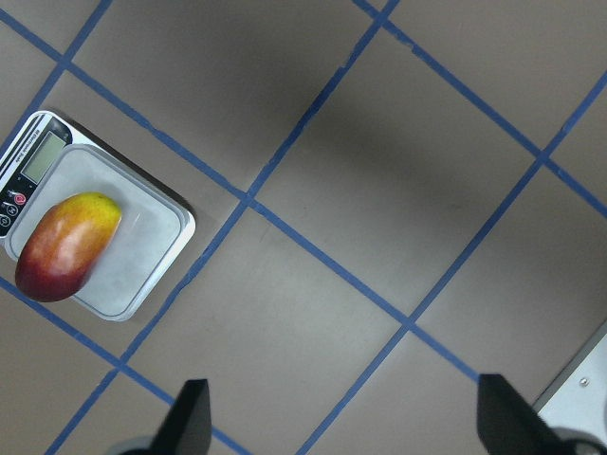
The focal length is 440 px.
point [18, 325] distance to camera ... 49.7 cm
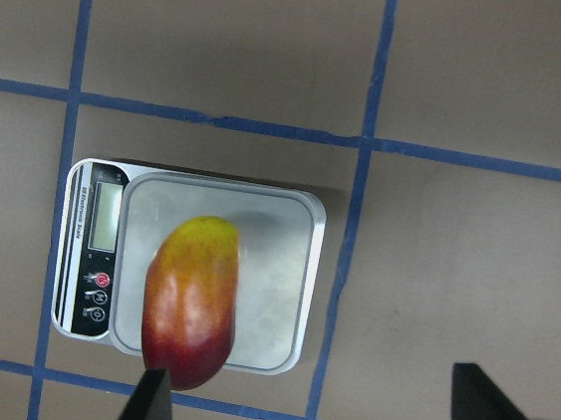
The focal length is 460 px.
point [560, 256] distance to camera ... 37.6 cm
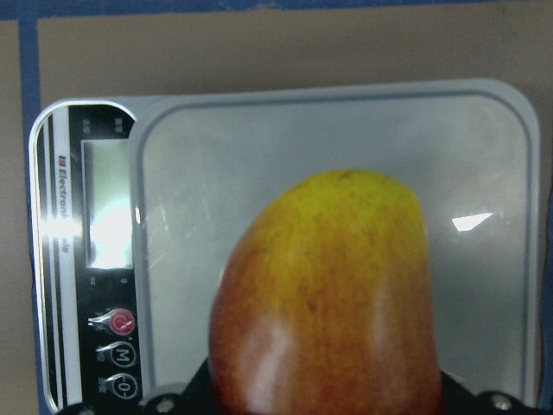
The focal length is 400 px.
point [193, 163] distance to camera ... 14.8 cm
